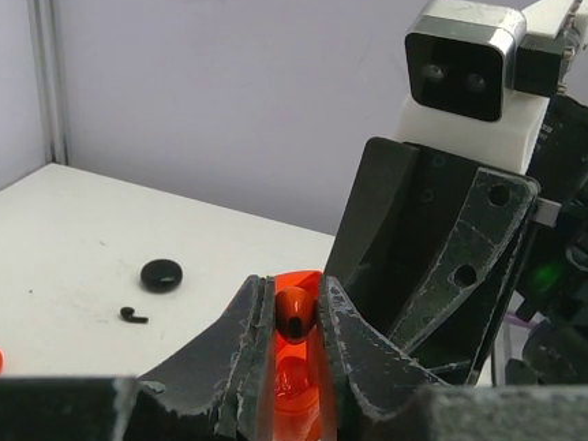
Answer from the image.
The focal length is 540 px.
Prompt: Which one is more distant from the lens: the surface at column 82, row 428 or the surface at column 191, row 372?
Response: the surface at column 191, row 372

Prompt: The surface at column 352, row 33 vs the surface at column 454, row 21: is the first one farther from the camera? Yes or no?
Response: yes

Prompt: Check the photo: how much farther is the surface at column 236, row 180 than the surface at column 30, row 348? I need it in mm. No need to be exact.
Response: 308 millimetres

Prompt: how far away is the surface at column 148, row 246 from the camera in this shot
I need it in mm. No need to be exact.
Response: 702 millimetres

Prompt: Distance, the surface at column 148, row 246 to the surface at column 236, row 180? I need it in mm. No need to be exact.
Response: 194 millimetres

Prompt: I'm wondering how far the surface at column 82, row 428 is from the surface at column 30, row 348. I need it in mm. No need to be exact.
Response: 566 millimetres

